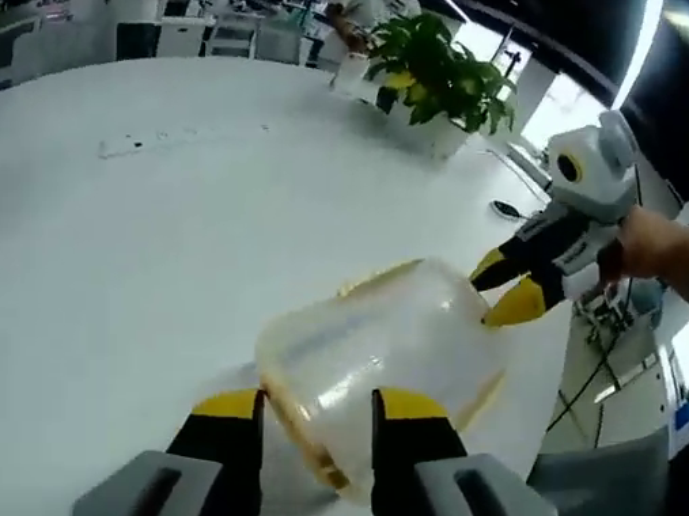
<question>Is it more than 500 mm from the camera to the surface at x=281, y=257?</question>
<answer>no</answer>
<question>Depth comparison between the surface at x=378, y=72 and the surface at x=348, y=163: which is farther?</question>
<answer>the surface at x=378, y=72</answer>
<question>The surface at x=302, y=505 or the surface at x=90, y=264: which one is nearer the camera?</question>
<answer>the surface at x=302, y=505</answer>
